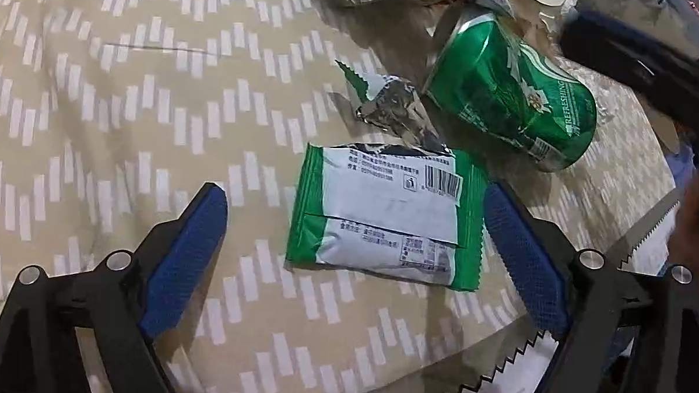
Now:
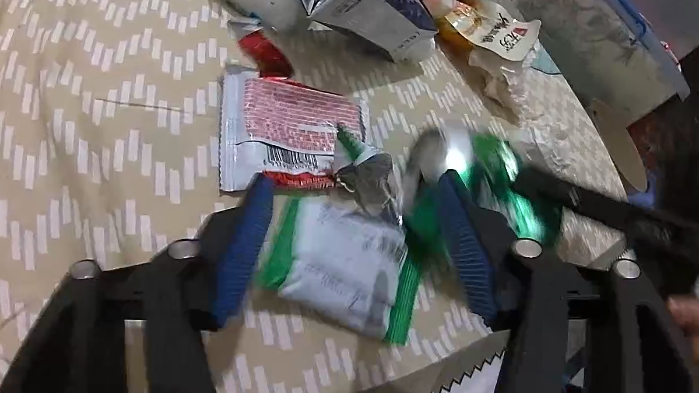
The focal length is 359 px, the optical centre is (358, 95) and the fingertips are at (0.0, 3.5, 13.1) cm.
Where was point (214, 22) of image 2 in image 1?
out of view
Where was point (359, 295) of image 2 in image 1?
[412, 242]
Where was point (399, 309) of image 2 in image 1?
[464, 252]
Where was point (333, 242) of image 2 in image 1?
[371, 188]
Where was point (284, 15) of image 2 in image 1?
out of view
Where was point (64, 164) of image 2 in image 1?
[67, 115]
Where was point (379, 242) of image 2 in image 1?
[424, 178]
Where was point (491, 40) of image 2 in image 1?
out of view
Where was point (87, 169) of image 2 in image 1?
[93, 115]
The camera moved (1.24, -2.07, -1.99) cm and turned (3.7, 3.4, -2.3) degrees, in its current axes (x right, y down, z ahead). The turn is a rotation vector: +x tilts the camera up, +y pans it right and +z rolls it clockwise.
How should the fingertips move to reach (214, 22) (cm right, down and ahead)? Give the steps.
In image 1: out of view, so can't triangulate
Depth by eye: about 21.6 cm
Right of the camera: about -9.3 cm
Down from the camera: about -4.7 cm
Offset = (right, down, depth) - fingertips = (-9.3, -4.7, 21.6) - (0.0, 3.5, 13.1) = (-9.3, -8.2, 8.5) cm
Between the fingers? no
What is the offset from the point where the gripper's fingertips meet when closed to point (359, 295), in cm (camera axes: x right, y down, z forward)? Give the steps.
In image 1: (412, 242)
Lens distortion: too large to triangulate
Depth by eye: about 14.7 cm
Right of the camera: about 0.1 cm
Down from the camera: about 9.2 cm
Offset = (right, down, depth) - fingertips = (0.1, 9.2, 14.7) - (0.0, 3.5, 13.1) = (0.1, 5.7, 1.6) cm
Between the fingers? no
